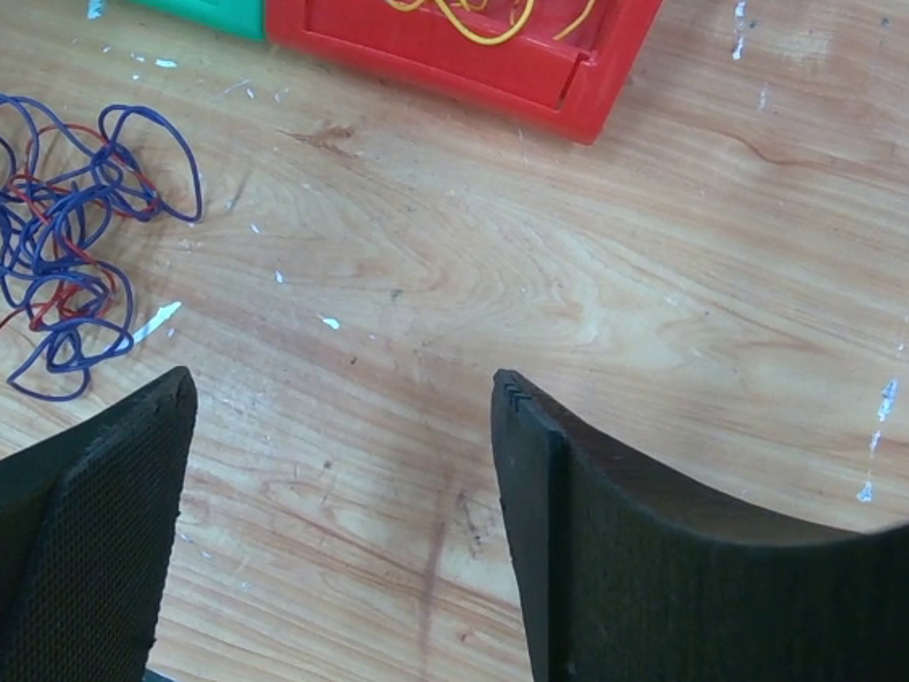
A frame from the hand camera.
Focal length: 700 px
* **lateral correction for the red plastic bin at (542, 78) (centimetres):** 6 right
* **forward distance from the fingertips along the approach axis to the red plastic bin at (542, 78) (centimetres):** 11
